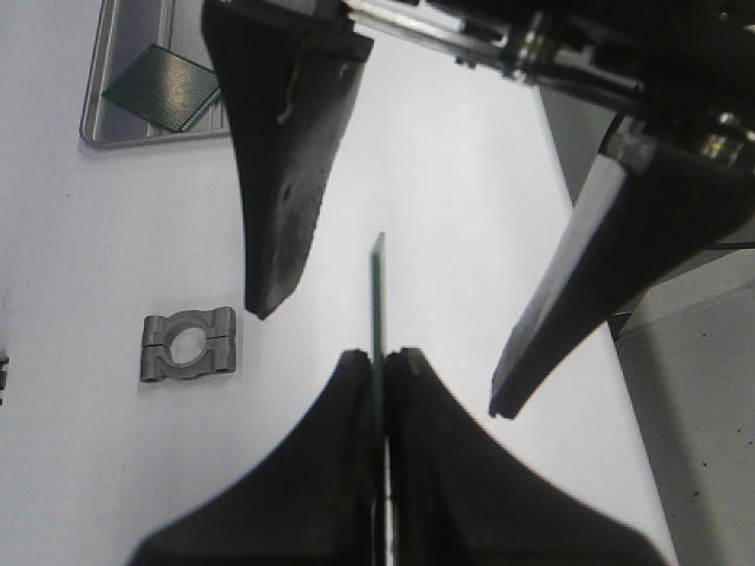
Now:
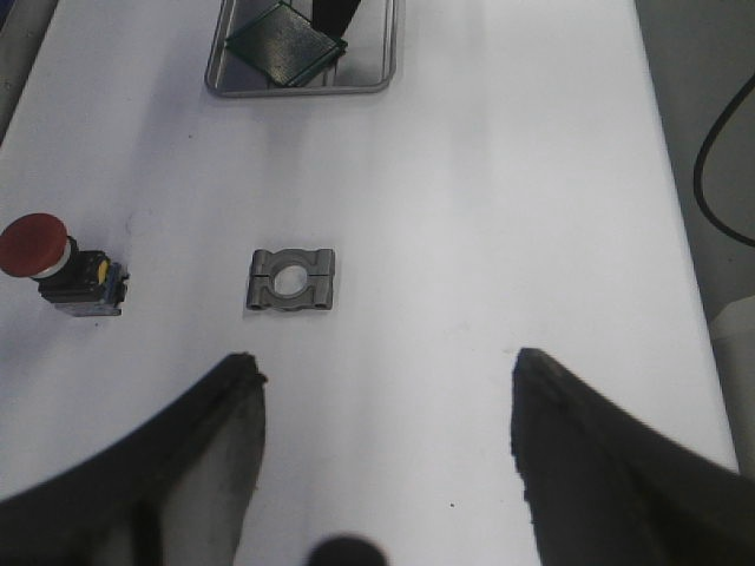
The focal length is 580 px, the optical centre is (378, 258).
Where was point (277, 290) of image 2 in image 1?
[174, 358]
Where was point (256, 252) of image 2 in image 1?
[147, 319]
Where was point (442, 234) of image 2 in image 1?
[346, 278]
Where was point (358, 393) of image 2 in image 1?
hidden
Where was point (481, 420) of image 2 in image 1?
hidden
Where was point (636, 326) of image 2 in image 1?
hidden
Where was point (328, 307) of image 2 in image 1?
[230, 370]
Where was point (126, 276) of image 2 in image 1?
[5, 360]
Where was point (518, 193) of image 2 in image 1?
[419, 228]
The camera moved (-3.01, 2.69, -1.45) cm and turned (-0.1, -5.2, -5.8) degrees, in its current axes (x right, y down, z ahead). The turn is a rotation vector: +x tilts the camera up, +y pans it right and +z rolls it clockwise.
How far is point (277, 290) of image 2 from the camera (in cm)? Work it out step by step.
Match in image 1: (174, 358)
Lens distortion: small
Without the rotation = (174, 358) rotated by (0.1, 5.2, 5.8) degrees = (223, 336)
Shift in x = 223 - 277 = -54 px
Pixels from centre = 223 - 378 = -155 px
Depth = (focal length · move right - pixels from centre · move ahead) / shift = (580 · (-3.01) - (-155) · (-1.45)) / (-54) = (-1745.8 - 224.75) / (-54) = -1970.55 / (-54) = 36.5 cm
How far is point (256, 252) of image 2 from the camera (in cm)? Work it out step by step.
Match in image 1: (147, 319)
Lens distortion: small
Without the rotation = (147, 319) rotated by (0.1, 5.2, 5.8) degrees = (201, 296)
Shift in x = 201 - 256 = -55 px
Pixels from centre = 201 - 378 = -177 px
Depth = (focal length · move right - pixels from centre · move ahead) / shift = (580 · (-3.01) - (-177) · (-1.45)) / (-55) = (-1745.8 - 256.65) / (-55) = -2002.45 / (-55) = 36.4 cm
